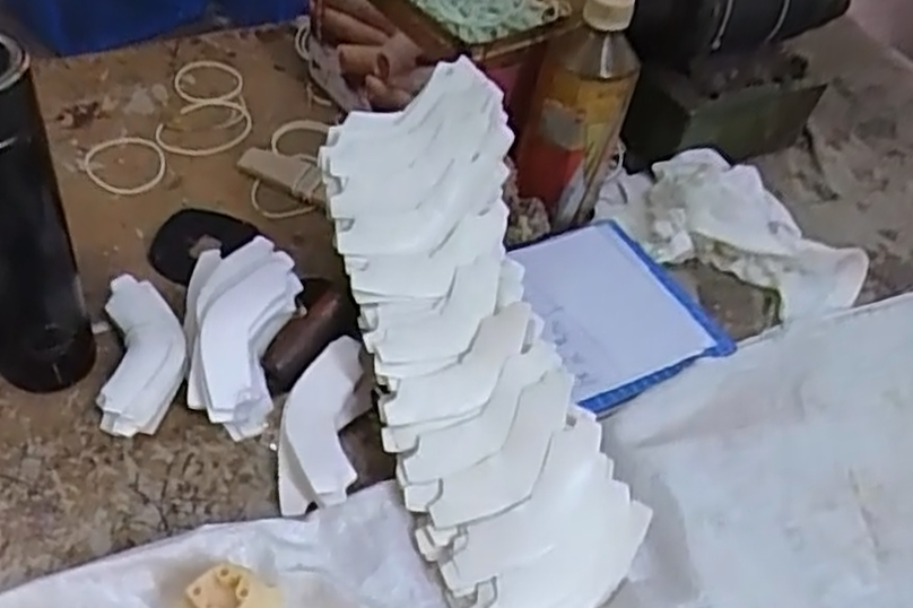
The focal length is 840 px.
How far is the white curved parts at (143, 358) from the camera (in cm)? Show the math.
Edge pixels: (145, 280), (130, 437)
Physical size ≈ 10.7 cm
Size in pixels = √((145 - 130)² + (437 - 280)²) = 158 px
Distance = focal length × physical size / size in pixels = 840 × 10.7 / 158 = 56.9 cm
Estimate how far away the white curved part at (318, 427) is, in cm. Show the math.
Edge pixels: (338, 338), (303, 513)
Physical size ≈ 11.3 cm
Size in pixels = √((338 - 303)² + (513 - 338)²) = 178 px
Distance = focal length × physical size / size in pixels = 840 × 11.3 / 178 = 53.3 cm
